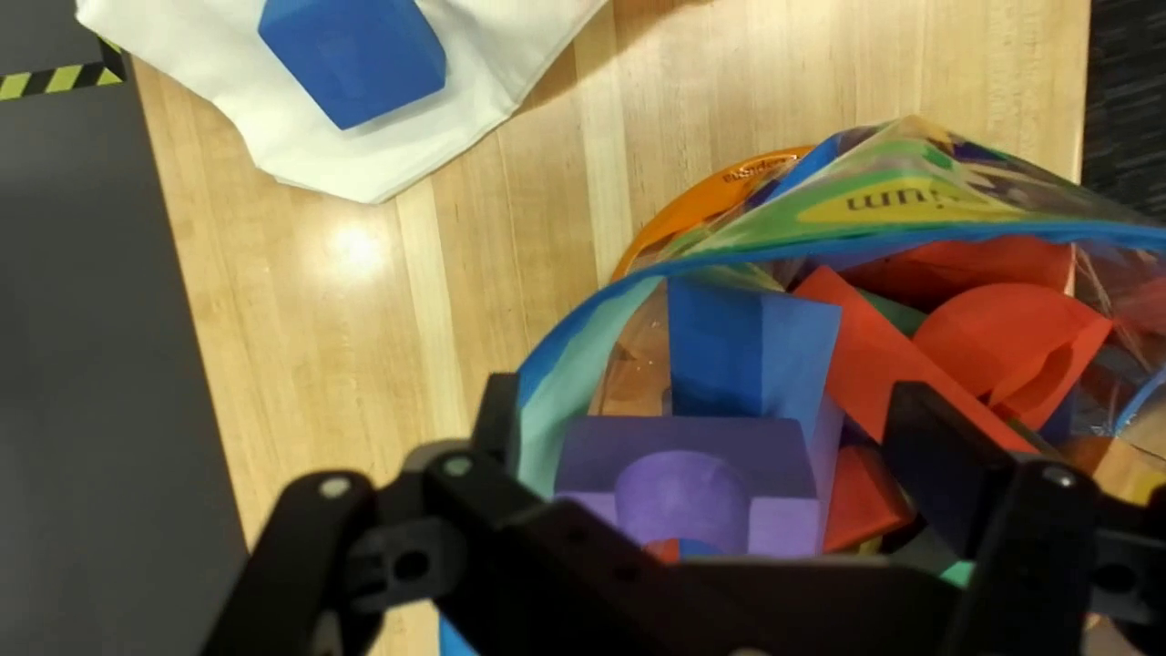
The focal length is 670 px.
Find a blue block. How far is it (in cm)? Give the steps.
Pixel: (358, 48)
Endpoints: (283, 64), (445, 64)
Size in pixels = 445 - 283 = 162 px
Physical size ≈ 9.1 cm
Distance = focal length * physical size / size in pixels = 670 * 9.1 / 162 = 37.6 cm
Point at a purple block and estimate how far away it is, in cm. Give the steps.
Pixel: (702, 479)
Endpoints: (557, 477), (816, 489)
Size in pixels = sqrt((816 - 557)^2 + (489 - 477)^2) = 259 px
Physical size ≈ 7.6 cm
Distance = focal length * physical size / size in pixels = 670 * 7.6 / 259 = 19.7 cm
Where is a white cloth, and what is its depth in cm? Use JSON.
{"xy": [192, 37], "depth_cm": 40.2}
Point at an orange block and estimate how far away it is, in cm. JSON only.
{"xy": [876, 361], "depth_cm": 26.5}
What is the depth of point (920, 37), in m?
0.382
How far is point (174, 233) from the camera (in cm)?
48.9
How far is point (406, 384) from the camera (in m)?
0.489
